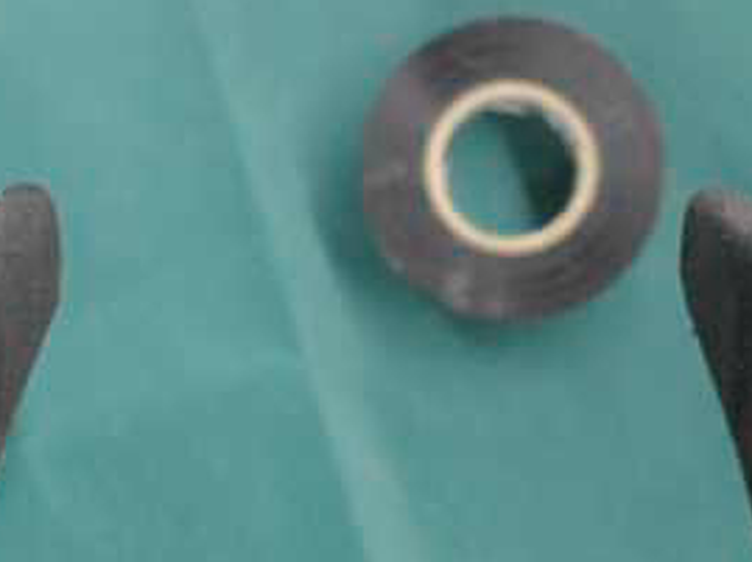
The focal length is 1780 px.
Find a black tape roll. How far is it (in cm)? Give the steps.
Position in the image: (540, 68)
Edges: (512, 18), (512, 317)
Apparent size = 317 - 18 = 299 px
Real size: about 6.6 cm
Depth = focal length * real size / apparent size = 1780 * 6.6 / 299 = 39.3 cm
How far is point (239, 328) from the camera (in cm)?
41.2
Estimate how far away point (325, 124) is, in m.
0.415
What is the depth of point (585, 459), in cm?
40.4
